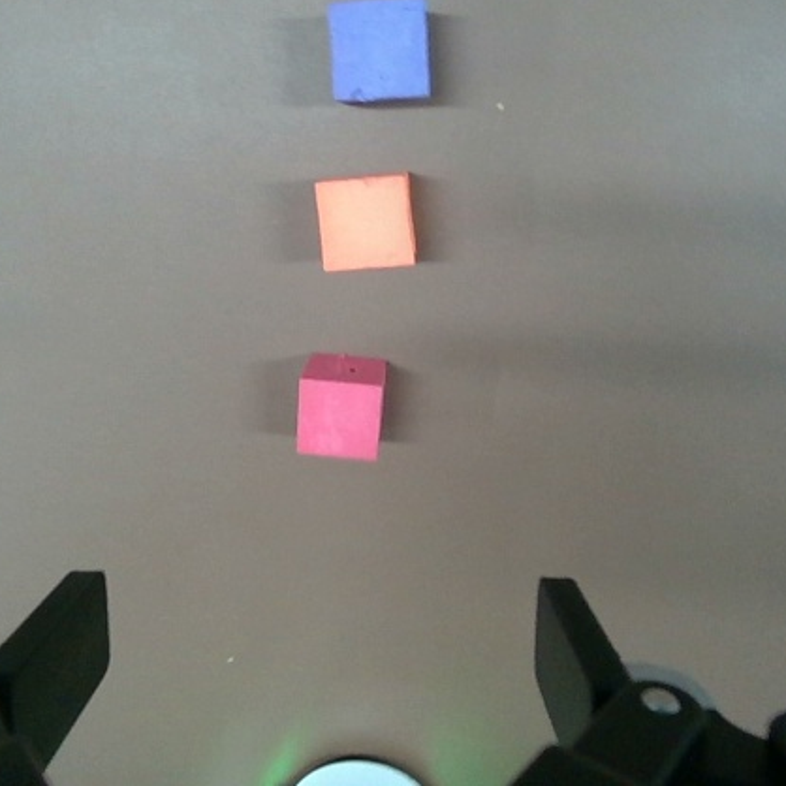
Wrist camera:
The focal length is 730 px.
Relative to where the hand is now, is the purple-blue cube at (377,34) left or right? Right for the purple-blue cube at (377,34).
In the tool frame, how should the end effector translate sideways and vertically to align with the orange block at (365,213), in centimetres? It's 0.8 cm right and 11.9 cm up in the gripper's frame.
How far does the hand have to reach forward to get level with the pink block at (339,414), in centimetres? Around 36.4 cm forward.
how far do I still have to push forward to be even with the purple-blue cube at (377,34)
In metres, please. That'd be 0.310 m.
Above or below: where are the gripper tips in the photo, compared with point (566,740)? In the photo, the gripper tips are above point (566,740).
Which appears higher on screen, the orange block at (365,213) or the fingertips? In the picture, the orange block at (365,213) appears higher than the fingertips.
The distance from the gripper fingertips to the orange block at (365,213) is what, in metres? I estimate 0.352 m.
